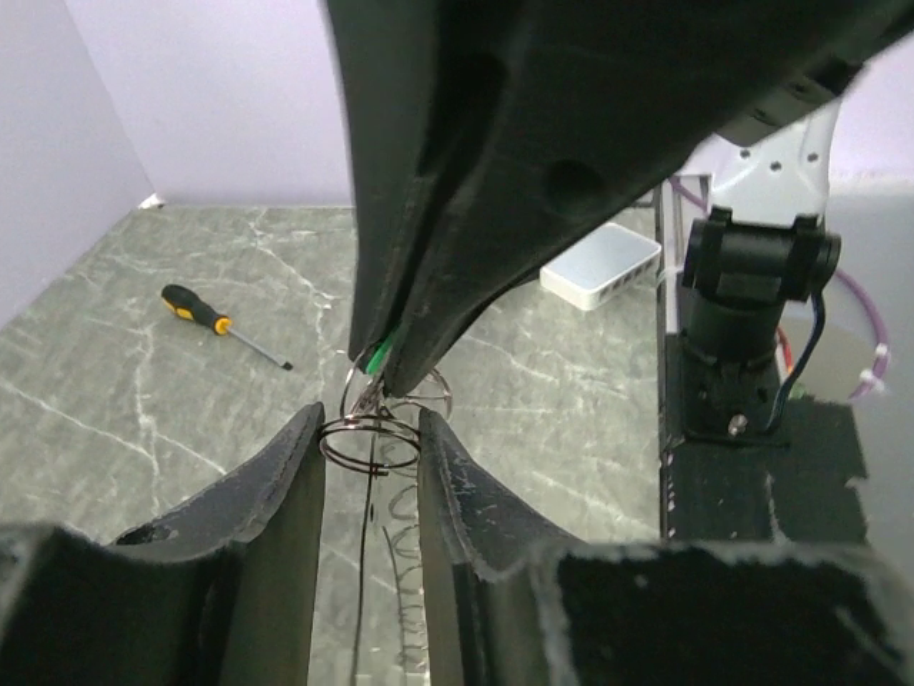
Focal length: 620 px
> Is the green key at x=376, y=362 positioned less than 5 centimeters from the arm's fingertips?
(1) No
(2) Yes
2
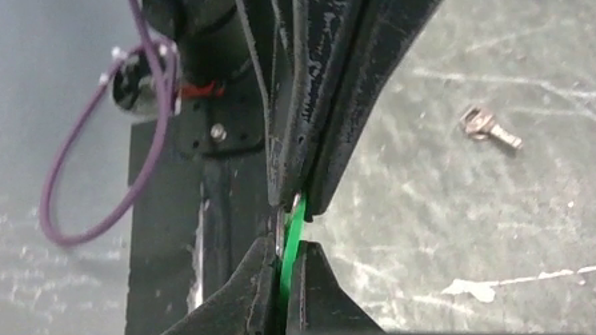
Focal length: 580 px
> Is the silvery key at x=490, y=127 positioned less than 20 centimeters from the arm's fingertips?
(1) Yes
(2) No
2
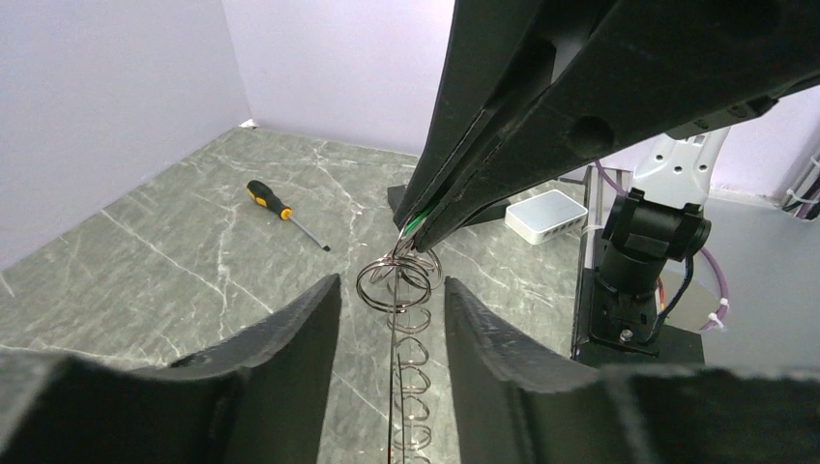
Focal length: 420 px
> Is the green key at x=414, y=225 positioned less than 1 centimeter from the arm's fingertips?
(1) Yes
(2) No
2
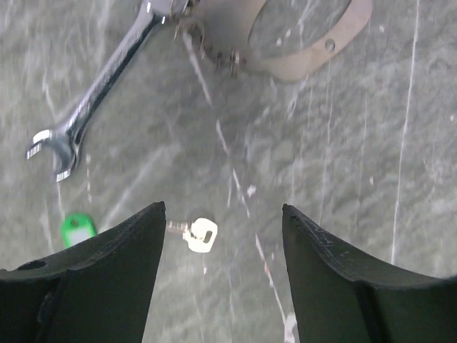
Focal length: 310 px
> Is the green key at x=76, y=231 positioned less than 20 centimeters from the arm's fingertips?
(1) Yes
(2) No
1
